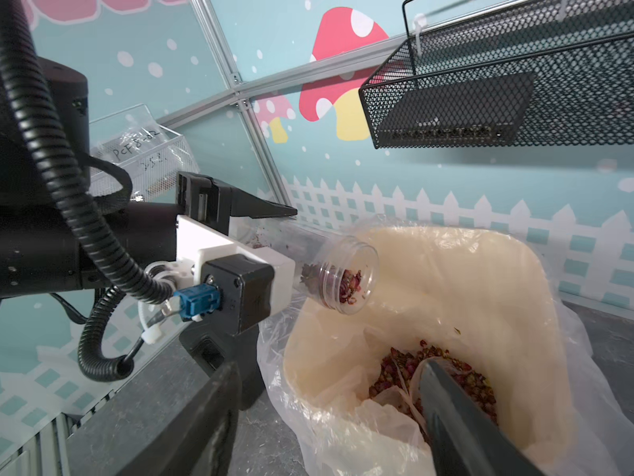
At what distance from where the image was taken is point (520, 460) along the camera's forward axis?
60 millimetres

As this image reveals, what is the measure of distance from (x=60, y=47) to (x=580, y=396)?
0.853 meters

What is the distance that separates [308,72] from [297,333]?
525 mm

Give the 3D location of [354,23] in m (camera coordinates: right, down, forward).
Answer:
(0.071, -0.365, 0.472)

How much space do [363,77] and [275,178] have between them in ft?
1.505

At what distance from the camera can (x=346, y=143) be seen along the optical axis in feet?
2.098

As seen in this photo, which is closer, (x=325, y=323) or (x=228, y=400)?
(x=228, y=400)

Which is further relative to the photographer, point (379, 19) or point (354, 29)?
point (354, 29)

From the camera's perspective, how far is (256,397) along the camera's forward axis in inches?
19.89

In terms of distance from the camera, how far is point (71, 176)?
9.7 cm

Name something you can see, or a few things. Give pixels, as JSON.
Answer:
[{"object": "tipped clear jar", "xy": [337, 276]}]

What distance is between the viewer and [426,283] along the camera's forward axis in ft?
1.094

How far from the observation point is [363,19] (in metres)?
0.459

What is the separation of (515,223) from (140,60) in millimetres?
854

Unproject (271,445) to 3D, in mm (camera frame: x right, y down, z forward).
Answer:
(-72, 313, 445)

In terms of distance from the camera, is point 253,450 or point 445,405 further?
point 253,450

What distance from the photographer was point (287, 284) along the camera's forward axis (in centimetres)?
16.9

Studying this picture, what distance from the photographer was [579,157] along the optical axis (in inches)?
14.53
